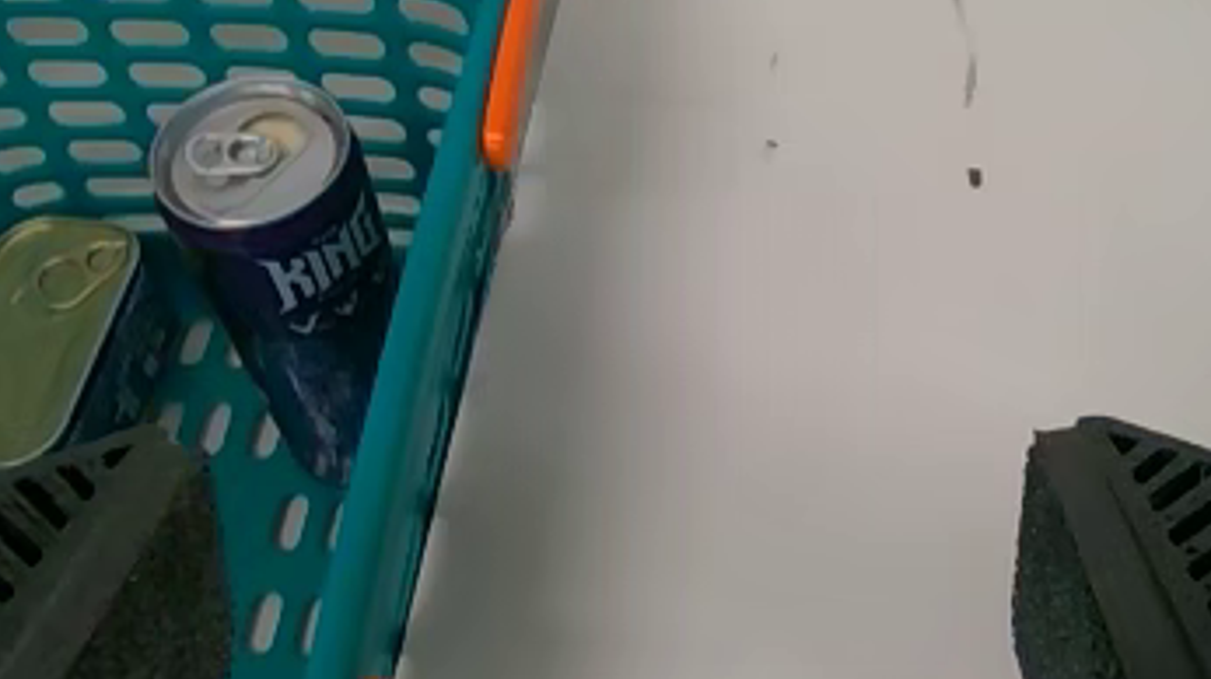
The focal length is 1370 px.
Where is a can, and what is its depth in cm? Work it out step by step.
Position in the image: (260, 169)
Edges: (217, 313), (383, 230)
Apparent size = sqrt((383 - 217)**2 + (313 - 230)**2) = 186 px
Actual size ~ 5.3 cm
Depth = focal length * actual size / apparent size = 1370 * 5.3 / 186 = 39.0 cm
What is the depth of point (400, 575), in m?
0.291
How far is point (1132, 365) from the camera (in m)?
0.352
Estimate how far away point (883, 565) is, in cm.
32.3
